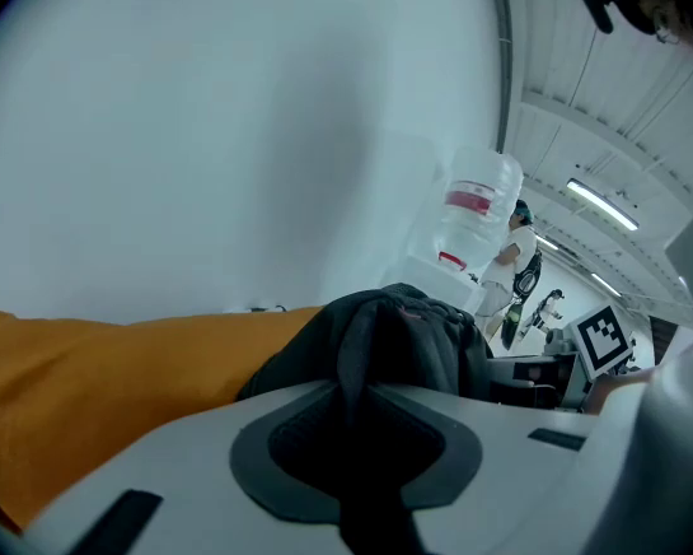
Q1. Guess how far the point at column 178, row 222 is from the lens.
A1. 188 mm

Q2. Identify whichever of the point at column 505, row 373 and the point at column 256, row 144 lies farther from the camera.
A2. the point at column 256, row 144

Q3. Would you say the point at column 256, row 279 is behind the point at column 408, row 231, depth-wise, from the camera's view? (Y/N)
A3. N

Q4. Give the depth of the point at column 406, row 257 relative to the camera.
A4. 709 mm

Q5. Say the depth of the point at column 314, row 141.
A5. 277 mm

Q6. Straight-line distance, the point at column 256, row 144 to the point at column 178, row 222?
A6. 140 mm

